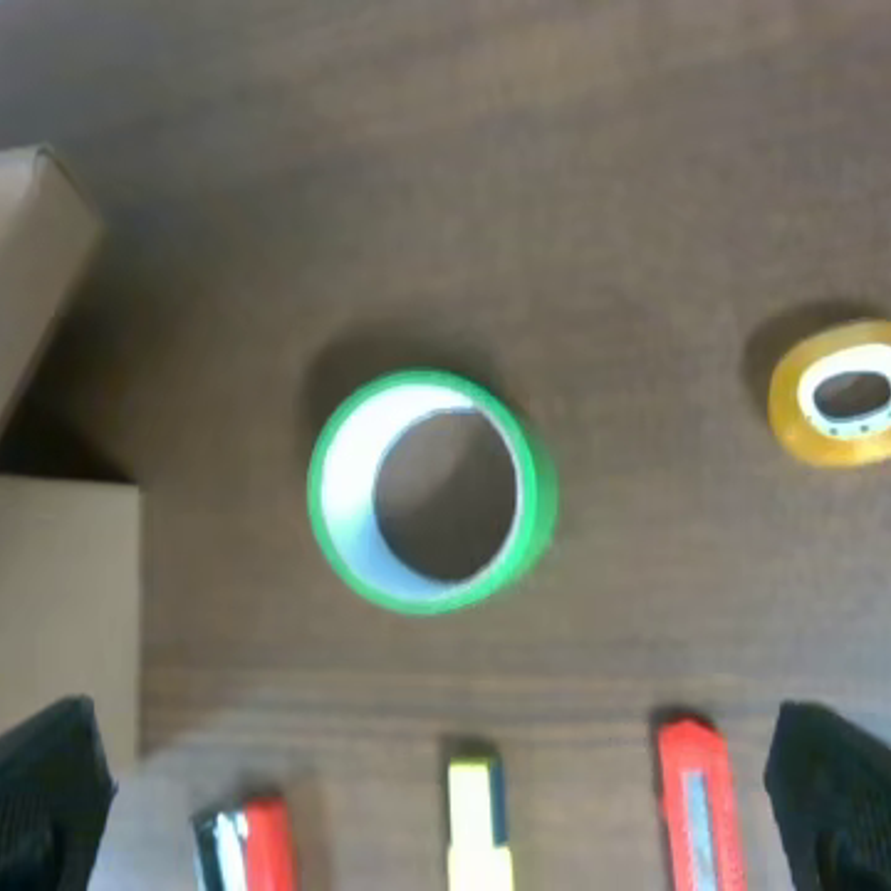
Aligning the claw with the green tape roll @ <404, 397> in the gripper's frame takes 1.7 centimeters left and 4.4 centimeters down.
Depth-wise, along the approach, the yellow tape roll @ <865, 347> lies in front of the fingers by 20.4 centimeters.
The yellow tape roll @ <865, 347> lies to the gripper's right.
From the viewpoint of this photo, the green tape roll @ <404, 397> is 31.5 centimeters away.
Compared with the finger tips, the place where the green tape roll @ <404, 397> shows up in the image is higher.
